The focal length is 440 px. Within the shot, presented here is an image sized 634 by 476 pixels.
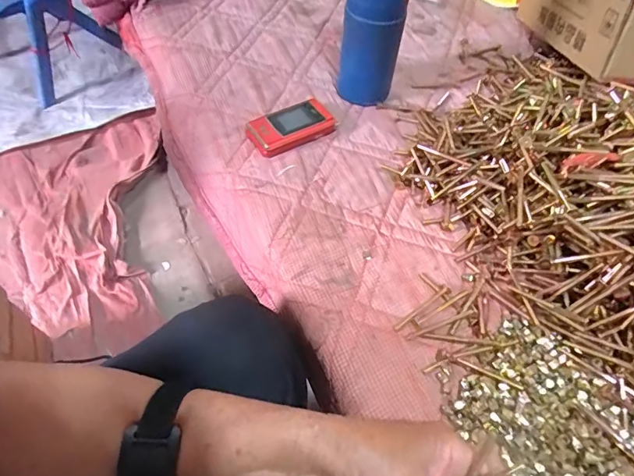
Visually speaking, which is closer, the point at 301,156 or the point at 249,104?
the point at 301,156

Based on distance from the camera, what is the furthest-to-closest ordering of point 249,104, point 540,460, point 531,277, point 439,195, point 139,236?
point 139,236 → point 249,104 → point 439,195 → point 531,277 → point 540,460

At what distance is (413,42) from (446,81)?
117 mm

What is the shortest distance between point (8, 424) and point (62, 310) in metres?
0.672

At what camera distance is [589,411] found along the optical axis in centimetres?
35.1

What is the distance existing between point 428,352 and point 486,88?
42.8 centimetres

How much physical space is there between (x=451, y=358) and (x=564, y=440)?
10.0 centimetres

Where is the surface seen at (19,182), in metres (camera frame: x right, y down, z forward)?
(-0.690, -0.128, 1.031)

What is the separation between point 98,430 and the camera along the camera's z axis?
0.283m

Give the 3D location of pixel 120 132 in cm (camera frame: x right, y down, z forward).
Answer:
(-51.2, -27.5, 115.6)

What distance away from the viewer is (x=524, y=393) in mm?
364

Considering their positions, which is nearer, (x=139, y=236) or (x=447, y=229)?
(x=447, y=229)

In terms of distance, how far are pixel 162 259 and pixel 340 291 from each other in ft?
2.161

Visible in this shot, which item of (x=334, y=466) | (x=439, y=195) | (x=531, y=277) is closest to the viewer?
(x=334, y=466)

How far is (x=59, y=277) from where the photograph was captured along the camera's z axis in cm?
92.7

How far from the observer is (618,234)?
39.8cm

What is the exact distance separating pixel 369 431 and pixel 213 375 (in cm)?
13.1

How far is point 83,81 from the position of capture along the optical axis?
129.3 cm

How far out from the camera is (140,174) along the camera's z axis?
1095 millimetres

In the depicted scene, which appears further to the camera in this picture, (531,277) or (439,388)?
(531,277)

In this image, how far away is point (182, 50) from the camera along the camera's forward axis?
2.089 ft

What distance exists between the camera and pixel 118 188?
42.35 inches

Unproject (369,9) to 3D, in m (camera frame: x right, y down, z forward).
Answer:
(0.059, -0.258, 0.502)
